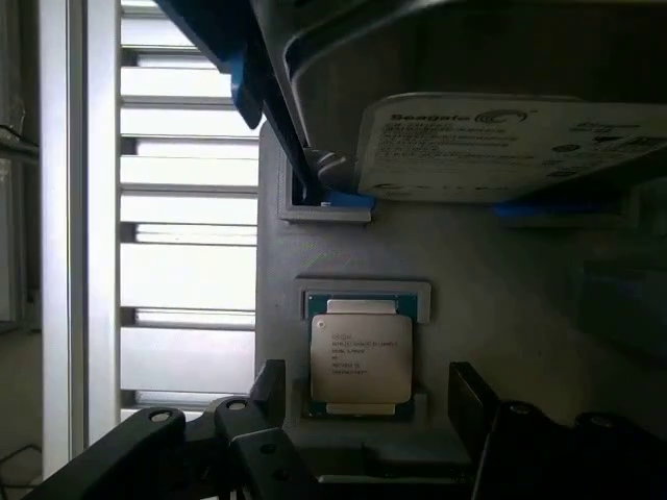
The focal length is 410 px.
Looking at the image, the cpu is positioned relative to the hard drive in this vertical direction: down.
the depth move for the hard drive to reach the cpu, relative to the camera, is farther
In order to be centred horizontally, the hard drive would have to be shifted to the left.
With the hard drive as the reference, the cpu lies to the left in the picture.
